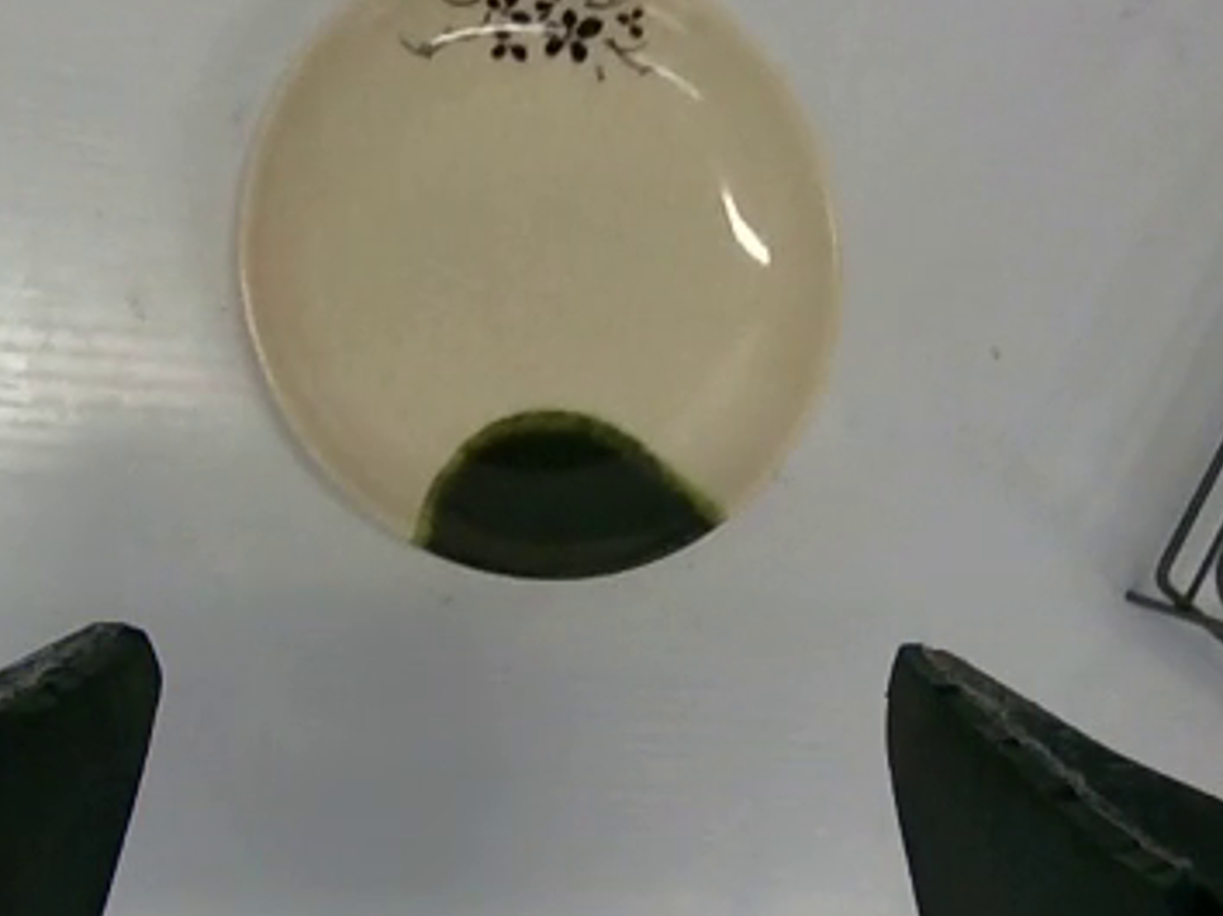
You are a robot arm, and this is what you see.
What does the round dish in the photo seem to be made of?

It seems to be made of glazed ceramic.

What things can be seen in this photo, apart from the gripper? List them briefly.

a plate, a pale surface, part of a wire rack or frame

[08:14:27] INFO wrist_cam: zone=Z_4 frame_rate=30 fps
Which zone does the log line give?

Z_4

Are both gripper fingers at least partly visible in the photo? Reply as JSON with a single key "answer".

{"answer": "yes"}

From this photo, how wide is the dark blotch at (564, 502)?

About 4.0 cm, judging by the image.

